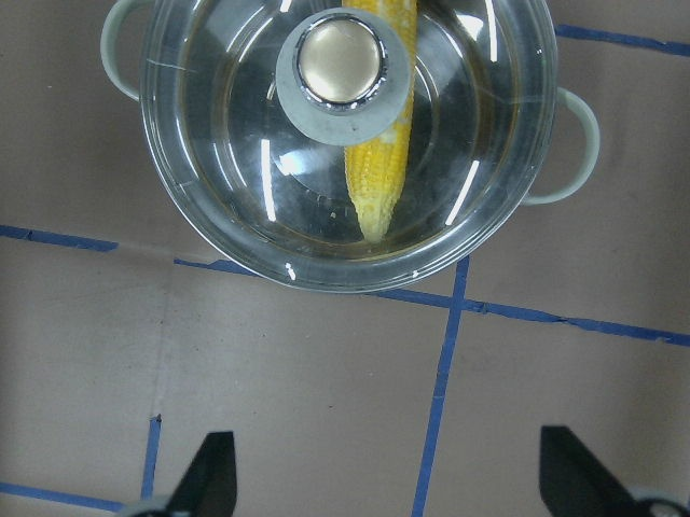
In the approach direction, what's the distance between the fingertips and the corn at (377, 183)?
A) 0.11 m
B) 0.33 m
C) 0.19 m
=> C
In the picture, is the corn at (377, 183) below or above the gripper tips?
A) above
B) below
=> A
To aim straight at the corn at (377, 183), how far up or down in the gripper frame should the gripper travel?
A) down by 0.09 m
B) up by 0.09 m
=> B
